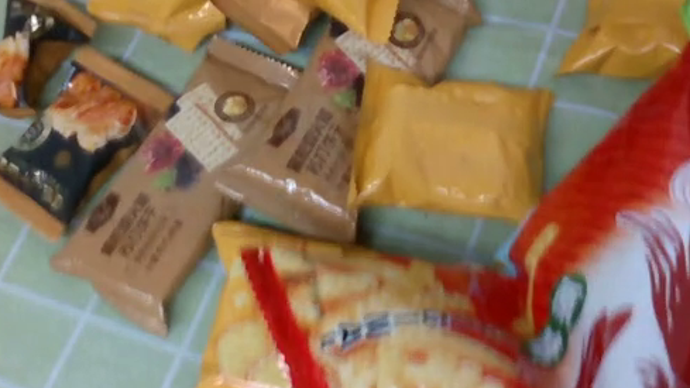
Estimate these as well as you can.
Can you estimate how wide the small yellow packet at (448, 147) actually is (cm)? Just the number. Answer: 7.5
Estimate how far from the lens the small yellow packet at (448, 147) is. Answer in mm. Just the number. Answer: 342
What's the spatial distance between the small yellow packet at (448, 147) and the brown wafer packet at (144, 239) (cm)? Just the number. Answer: 12.9
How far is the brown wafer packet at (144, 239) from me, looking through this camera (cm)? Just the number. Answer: 35.7
